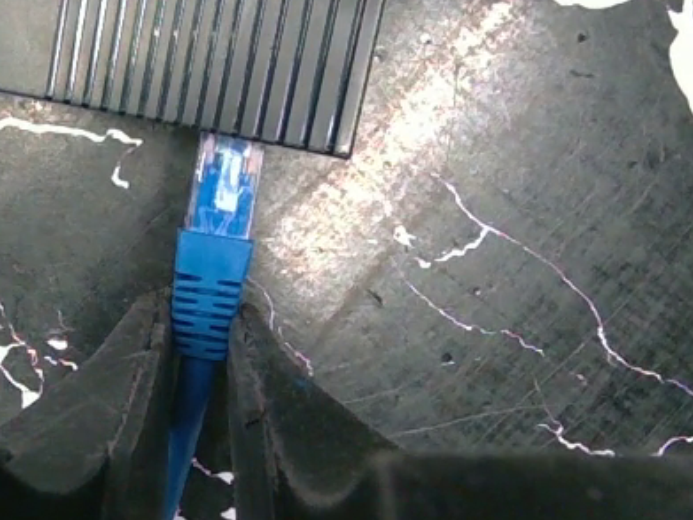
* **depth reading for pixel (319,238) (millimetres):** 156
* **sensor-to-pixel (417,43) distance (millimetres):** 153
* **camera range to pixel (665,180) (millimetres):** 170
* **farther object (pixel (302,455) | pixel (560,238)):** pixel (560,238)
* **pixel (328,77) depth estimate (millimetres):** 124
